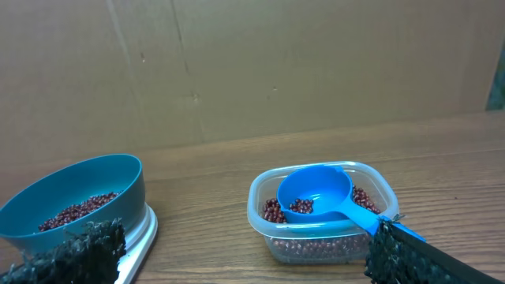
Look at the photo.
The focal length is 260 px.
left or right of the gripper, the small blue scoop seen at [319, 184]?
right
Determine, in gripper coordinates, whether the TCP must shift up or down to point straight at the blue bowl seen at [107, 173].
down
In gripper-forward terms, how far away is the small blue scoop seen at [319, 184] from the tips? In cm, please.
approximately 21.3cm
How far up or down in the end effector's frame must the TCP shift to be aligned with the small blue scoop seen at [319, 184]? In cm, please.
down: 12.1cm
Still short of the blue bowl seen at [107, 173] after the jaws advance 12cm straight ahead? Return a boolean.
true
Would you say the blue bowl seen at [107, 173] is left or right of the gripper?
left
